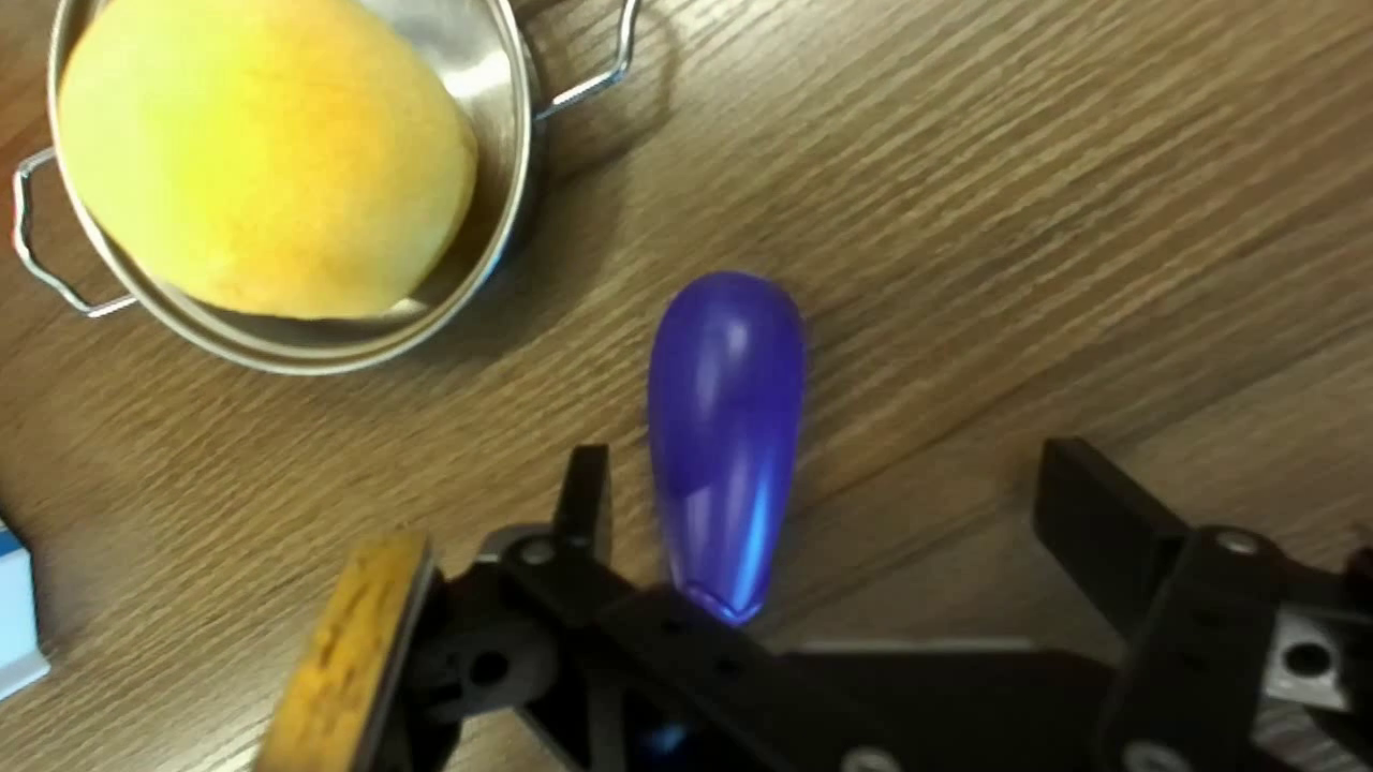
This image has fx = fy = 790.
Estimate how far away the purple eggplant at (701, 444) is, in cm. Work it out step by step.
True size ≈ 3.1 cm
Endpoints: (649, 438), (796, 455)
Size in pixels = √((796 - 649)² + (455 - 438)²) = 148 px
Depth = focal length × true size / size in pixels = 790 × 3.1 / 148 = 16.5 cm
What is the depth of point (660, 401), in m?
0.163
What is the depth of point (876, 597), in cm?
18.6
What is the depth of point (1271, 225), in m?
0.160
